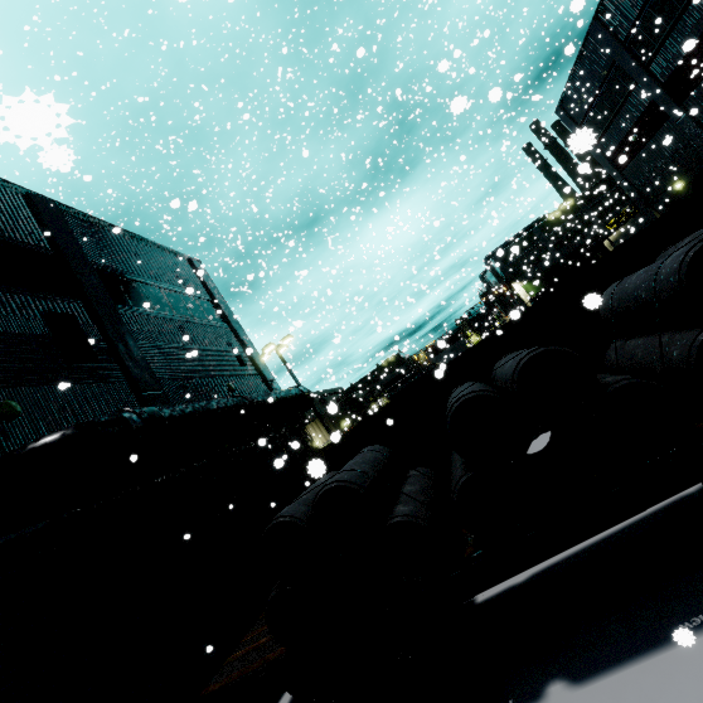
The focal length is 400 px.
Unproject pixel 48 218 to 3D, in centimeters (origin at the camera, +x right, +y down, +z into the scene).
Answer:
(-942, -411, 1236)

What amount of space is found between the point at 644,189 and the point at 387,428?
2950 centimetres

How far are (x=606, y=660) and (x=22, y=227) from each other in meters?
15.7

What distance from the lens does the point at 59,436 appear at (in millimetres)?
7223

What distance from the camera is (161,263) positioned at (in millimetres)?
17514

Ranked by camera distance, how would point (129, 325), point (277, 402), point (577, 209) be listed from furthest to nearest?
point (577, 209) → point (277, 402) → point (129, 325)

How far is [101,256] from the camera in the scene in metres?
13.9

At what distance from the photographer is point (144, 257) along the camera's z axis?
16508mm

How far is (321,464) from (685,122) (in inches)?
1190

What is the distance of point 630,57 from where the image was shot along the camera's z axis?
23.1m

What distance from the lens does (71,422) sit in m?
8.86

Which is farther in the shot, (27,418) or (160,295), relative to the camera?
(160,295)

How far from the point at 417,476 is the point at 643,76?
28.4 meters

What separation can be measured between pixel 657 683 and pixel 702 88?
91.1 feet

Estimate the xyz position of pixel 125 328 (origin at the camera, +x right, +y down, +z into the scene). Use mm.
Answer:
(-6962, -695, 12227)

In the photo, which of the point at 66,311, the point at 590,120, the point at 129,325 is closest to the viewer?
the point at 66,311

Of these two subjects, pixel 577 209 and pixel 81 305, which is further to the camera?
pixel 577 209

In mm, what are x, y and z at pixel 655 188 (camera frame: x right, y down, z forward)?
(20656, -11041, 28167)

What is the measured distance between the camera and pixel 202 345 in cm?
1606

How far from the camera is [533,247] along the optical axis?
236 feet

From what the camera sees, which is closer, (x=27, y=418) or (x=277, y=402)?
(x=27, y=418)

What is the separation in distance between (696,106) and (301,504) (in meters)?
28.9

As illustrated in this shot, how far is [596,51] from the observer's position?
2514cm
